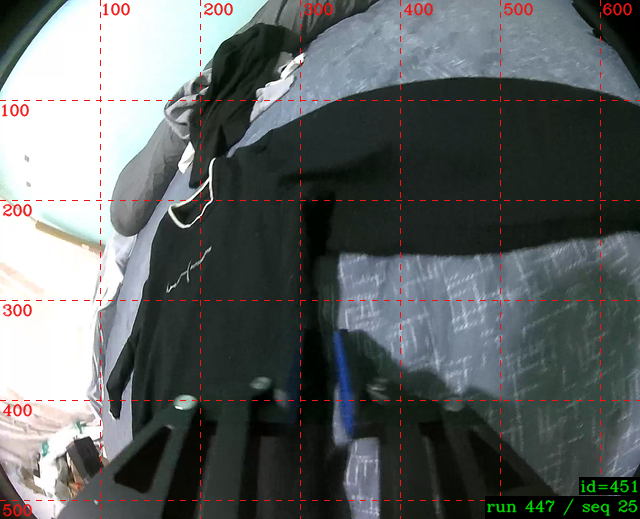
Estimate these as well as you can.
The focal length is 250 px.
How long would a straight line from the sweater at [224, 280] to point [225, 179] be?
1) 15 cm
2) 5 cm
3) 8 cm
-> 1) 15 cm
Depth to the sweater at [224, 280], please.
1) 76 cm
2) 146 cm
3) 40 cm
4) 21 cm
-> 4) 21 cm
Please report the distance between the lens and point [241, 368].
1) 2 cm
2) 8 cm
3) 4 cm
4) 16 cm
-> 4) 16 cm
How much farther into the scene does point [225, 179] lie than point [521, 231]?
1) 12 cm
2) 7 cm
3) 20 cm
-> 3) 20 cm
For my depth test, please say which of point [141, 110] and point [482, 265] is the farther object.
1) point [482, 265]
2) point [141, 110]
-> 2) point [141, 110]
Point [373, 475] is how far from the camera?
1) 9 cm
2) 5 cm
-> 1) 9 cm
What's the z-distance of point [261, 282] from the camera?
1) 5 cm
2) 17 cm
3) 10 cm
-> 2) 17 cm
